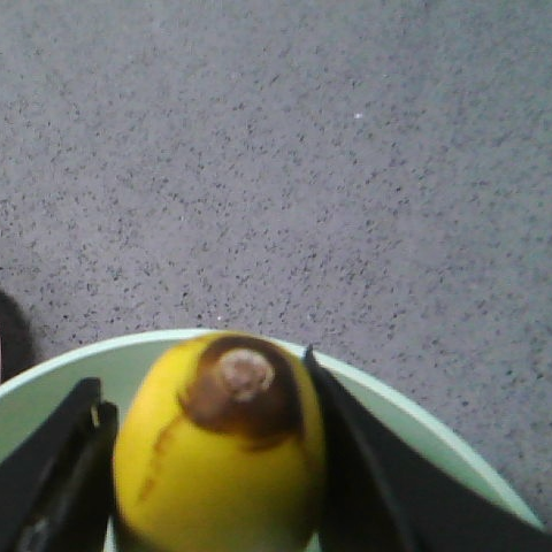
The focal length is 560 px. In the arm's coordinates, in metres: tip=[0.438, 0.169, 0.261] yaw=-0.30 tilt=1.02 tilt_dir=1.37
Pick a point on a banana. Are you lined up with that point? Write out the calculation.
Banana: at (215, 495)
Where the gripper would land if lowered vertically: (208, 418)
Error right in the image ≈ 0.005 m
Error up in the image ≈ -0.023 m
Image right, in the arm's axes = (cos(yaw), sin(yaw)) = (cos(-0.30), sin(-0.30)) = (0.955, -0.296)
Image up, in the arm's axes = (-sin(yaw), cos(yaw)) = (0.296, 0.955)
Move = error right × image right + error up × image up = 0.005 × (0.955, -0.296) + (-0.023) × (0.296, 0.955) = (-0.002, -0.023) m
Goal = tip + move = (0.438, 0.169) + (-0.002, -0.023) = (0.436, 0.146) m
Distance to move = √((-0.002)² + (-0.023)²) = 0.023 m
Lined up (within 0.02 m)? 0.023 ≥ 0.02, so no
